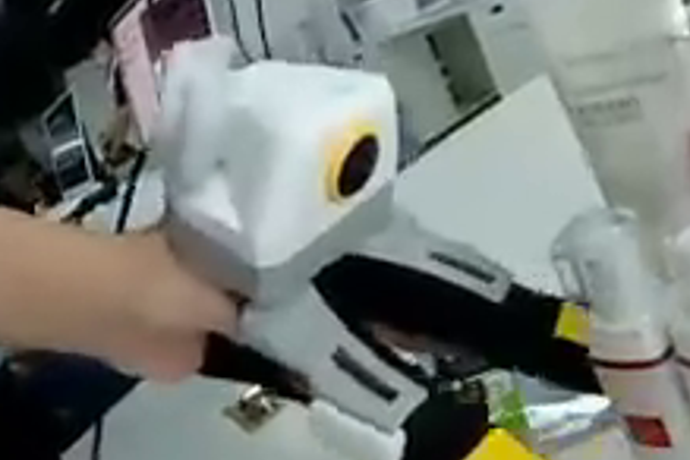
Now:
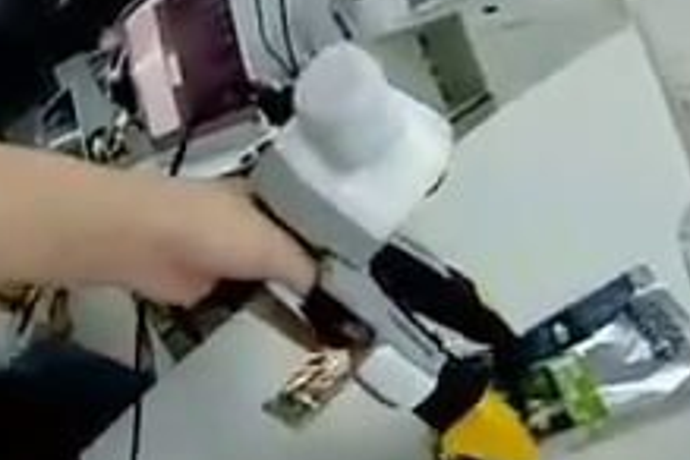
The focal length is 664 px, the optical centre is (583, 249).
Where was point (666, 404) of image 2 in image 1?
[592, 420]
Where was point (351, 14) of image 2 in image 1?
[359, 15]
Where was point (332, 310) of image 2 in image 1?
moved
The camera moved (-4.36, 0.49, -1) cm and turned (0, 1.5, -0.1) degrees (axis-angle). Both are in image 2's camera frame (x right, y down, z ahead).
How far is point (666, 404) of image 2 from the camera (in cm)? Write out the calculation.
Same point in image 1: (592, 420)
Lens distortion: small
Without the rotation = (592, 420) rotated by (0, -1.5, 0.1) degrees = (574, 420)
Parallax in x = 574 - 666 = -92 px
Pixels from centre = 574 - 583 = -9 px
Depth = (focal length * move right - pixels from centre * move ahead) / parallax = (664 * (-4.36) - (-9) * (-1)) / (-92) = (-2895.04 - 9) / (-92) = -2904.04 / (-92) = 31.6 cm
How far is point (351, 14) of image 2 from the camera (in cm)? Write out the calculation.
Same point in image 1: (359, 15)
Lens distortion: too large to triangulate
Estimated depth ~ 356.6 cm
